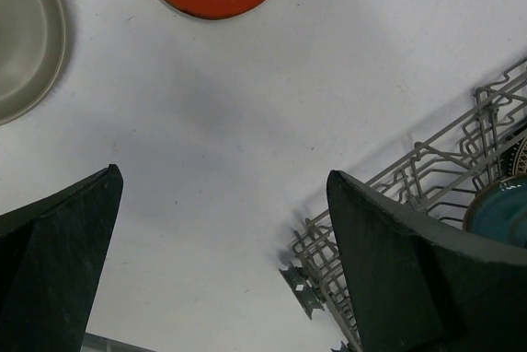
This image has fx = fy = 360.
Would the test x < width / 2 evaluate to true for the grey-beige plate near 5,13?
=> yes
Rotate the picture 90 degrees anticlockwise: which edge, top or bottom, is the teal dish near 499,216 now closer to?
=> top
